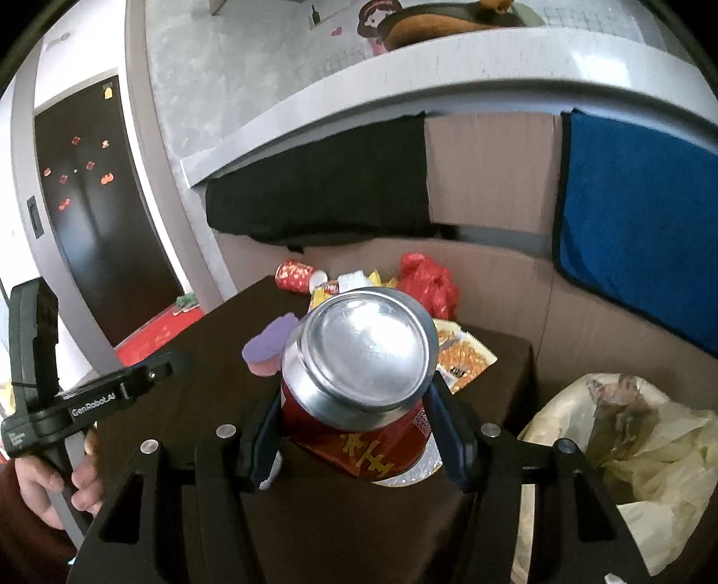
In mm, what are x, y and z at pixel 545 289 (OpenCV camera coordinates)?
(214, -17, 262)

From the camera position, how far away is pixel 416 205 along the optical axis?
305mm

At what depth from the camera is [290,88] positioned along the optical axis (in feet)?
2.845

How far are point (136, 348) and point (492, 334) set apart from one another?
2160mm

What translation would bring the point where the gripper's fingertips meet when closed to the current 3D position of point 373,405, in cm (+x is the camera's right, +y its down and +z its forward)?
(0.4, -0.5, -4.6)

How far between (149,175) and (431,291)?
970 mm

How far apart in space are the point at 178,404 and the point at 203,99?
3.093ft

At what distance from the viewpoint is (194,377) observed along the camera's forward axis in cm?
37.5

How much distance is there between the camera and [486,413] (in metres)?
0.243

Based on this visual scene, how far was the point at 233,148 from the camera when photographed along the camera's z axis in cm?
45.8

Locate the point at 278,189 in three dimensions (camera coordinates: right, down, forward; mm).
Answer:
(-137, -200, 439)

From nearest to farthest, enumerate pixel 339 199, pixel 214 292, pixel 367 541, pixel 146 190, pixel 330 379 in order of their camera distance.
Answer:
pixel 330 379, pixel 367 541, pixel 339 199, pixel 214 292, pixel 146 190

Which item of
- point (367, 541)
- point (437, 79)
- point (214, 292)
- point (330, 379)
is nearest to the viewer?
point (330, 379)

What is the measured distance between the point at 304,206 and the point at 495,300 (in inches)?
12.41

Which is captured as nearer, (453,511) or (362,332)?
(362,332)

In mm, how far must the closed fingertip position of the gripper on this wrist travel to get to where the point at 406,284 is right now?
220

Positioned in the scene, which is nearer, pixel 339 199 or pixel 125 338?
pixel 339 199

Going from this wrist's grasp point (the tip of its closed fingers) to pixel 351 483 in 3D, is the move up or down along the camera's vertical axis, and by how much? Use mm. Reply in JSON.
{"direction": "down", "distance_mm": 125}

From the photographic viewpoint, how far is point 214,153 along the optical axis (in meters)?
0.517

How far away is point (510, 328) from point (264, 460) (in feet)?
1.105

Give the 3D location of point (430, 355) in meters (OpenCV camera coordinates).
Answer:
(0.025, 0.017, 0.094)

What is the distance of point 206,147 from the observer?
0.720 m

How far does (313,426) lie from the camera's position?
3.57 inches

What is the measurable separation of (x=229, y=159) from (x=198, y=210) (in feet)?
1.224

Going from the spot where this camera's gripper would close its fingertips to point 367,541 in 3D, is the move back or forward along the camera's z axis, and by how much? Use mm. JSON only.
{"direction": "forward", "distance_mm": 33}

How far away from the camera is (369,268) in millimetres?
440

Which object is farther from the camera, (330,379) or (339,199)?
(339,199)
